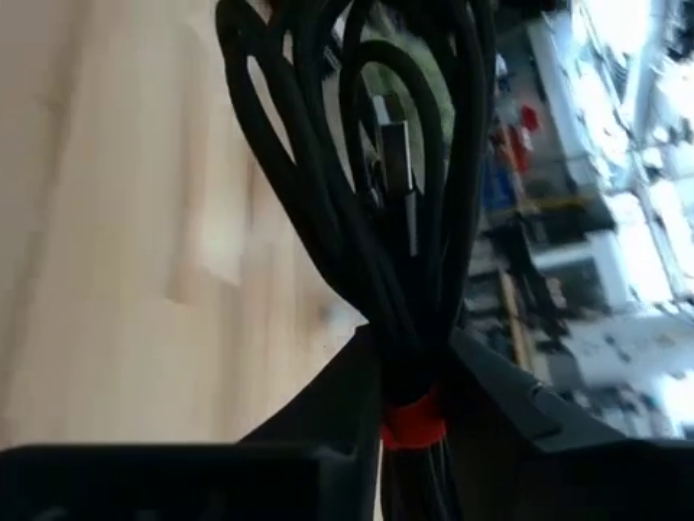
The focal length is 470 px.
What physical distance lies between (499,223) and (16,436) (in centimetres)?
339.8

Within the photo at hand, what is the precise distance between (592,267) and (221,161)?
3.415m

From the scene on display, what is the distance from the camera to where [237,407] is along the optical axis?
295mm

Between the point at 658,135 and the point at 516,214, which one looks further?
the point at 658,135

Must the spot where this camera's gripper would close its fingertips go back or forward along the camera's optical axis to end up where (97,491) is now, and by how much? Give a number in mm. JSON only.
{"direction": "back", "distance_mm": 72}

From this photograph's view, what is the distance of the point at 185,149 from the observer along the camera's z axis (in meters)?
0.306

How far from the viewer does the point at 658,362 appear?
318.8 centimetres

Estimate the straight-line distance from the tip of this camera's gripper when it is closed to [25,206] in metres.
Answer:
0.182

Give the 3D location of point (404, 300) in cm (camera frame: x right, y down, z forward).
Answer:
(1.2, 0.8, 9.4)

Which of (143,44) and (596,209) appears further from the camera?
(596,209)

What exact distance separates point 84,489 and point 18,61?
243 millimetres

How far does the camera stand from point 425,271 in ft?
0.308

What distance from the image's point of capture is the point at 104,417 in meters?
0.212

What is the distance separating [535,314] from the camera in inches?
126.12

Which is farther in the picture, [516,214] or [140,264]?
[516,214]

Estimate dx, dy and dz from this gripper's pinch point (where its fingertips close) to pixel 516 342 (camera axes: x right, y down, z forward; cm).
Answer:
(97.6, 45.7, 257.4)

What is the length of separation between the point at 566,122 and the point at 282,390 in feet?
15.208

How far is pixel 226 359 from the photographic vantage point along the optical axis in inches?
11.62

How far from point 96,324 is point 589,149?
457.2 cm

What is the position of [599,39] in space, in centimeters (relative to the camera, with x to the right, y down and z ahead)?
(232.8, -203.3, 419.7)

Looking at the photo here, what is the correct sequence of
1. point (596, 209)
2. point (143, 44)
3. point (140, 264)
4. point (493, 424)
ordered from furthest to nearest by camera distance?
point (596, 209), point (143, 44), point (140, 264), point (493, 424)

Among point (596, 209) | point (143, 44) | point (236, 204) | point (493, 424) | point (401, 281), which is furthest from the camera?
point (596, 209)

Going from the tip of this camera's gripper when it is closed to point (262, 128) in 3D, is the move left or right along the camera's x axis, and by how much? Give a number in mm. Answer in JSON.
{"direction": "left", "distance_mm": 33}

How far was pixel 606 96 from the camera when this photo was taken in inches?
160.92

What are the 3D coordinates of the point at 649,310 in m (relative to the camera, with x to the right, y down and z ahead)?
(2.198, 0.362, 3.278)

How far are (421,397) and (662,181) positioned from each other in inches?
172.83

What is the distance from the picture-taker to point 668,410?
312.5cm
